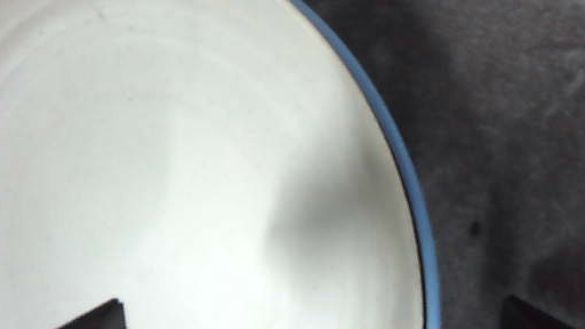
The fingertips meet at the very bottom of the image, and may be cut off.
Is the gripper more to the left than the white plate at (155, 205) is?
no

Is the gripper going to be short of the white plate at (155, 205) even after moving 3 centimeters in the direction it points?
yes

